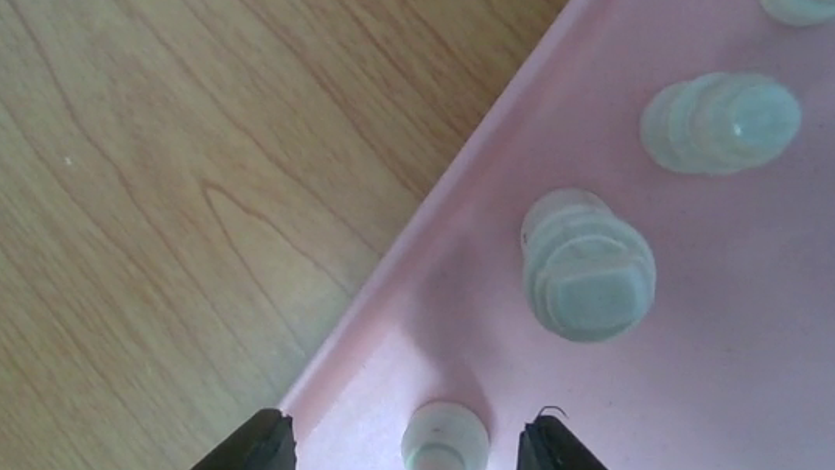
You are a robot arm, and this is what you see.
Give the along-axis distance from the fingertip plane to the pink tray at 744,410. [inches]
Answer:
0.8 inches.
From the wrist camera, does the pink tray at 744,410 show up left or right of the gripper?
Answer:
Right.
